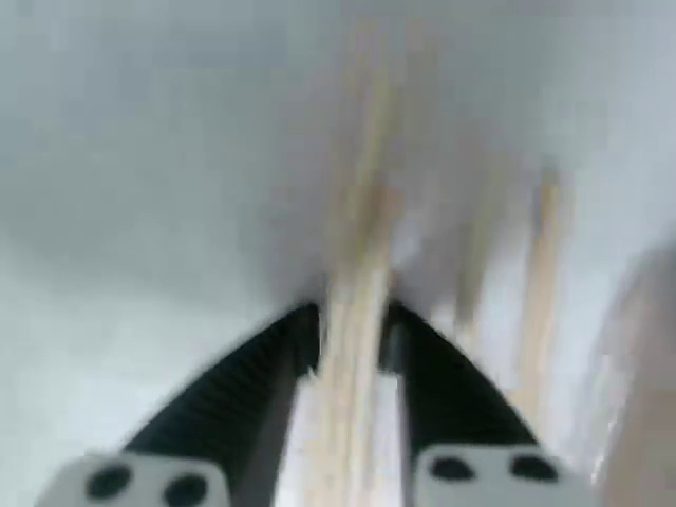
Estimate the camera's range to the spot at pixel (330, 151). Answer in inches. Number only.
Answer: 4.5
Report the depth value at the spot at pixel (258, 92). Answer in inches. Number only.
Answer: 4.1
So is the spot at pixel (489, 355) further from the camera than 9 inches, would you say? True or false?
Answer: False.
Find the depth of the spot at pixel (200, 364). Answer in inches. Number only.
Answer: 5.5
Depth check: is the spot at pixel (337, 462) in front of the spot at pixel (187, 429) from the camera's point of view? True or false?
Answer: False.
